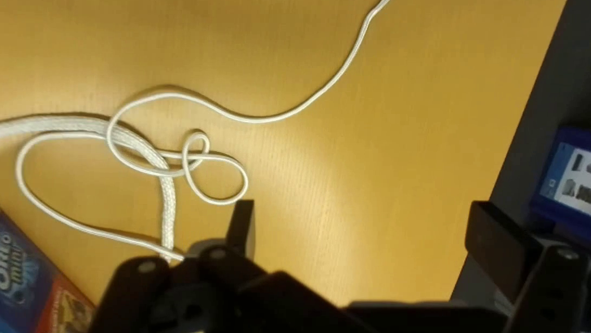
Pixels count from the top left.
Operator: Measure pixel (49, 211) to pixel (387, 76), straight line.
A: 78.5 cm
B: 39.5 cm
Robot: B
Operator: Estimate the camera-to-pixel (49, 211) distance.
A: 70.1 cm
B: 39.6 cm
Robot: B
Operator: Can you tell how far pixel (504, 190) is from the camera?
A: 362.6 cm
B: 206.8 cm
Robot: B
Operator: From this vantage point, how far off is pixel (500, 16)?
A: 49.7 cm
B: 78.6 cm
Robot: A
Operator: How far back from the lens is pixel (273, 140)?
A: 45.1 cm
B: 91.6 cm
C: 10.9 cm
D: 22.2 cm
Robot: A
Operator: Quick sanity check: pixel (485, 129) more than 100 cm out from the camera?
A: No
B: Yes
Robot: A
